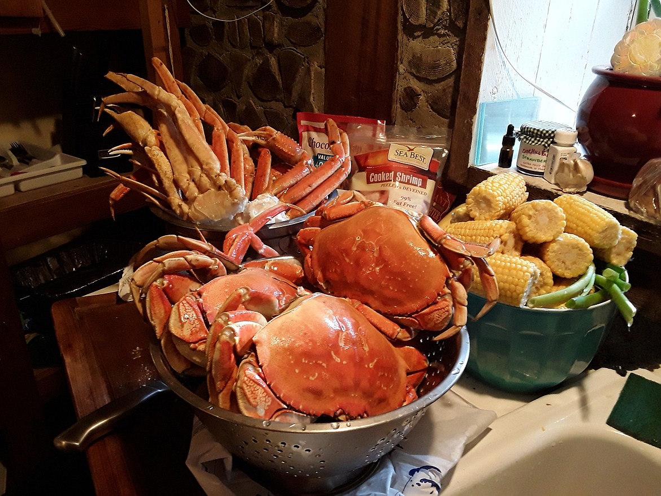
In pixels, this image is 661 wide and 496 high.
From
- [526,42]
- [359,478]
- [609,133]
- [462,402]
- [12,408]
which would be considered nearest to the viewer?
[359,478]

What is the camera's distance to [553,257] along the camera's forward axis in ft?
2.42

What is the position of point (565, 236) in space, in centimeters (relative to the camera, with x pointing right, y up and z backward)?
(37, 2, -73)

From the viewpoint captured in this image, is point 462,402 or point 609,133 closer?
point 462,402

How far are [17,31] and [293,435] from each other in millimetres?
1306

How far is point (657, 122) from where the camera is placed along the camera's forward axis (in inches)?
32.6

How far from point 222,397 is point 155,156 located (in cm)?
71

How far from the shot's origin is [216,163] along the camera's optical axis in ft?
3.41

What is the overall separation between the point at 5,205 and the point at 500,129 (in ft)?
4.40

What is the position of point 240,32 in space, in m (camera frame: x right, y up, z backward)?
(-0.31, 0.73, -1.59)

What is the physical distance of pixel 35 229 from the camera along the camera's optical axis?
1378 mm

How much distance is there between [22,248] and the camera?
1.67 meters

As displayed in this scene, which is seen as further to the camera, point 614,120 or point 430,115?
point 430,115

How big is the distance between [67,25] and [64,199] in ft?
1.63

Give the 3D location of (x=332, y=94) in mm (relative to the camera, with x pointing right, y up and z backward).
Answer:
(7, 451, -1369)

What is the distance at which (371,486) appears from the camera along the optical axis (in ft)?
1.94

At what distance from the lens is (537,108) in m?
1.22

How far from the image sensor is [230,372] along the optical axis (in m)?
0.49

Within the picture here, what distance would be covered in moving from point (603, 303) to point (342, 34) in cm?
95

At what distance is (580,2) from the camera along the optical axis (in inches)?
42.9

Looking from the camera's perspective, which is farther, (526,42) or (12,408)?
(12,408)

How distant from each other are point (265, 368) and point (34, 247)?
1577mm

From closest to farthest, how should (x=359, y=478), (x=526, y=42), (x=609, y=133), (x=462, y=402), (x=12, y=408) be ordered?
(x=359, y=478) < (x=462, y=402) < (x=609, y=133) < (x=526, y=42) < (x=12, y=408)
